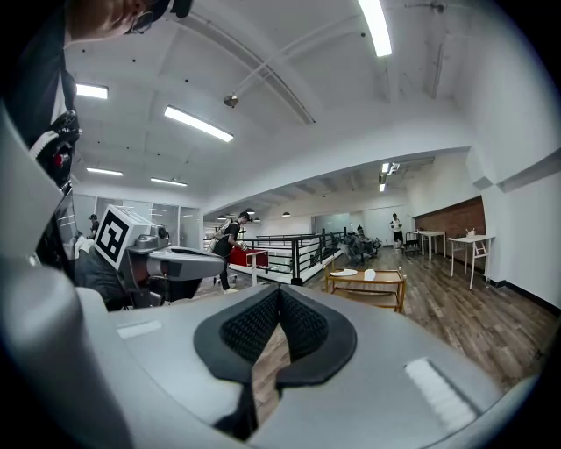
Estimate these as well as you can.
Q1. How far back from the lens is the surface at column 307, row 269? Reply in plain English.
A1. Roughly 11.1 feet.

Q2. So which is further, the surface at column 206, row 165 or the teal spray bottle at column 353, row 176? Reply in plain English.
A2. This photo doesn't show any teal spray bottle.

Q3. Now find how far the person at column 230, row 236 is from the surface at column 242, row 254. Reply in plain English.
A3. About 1.4 feet.

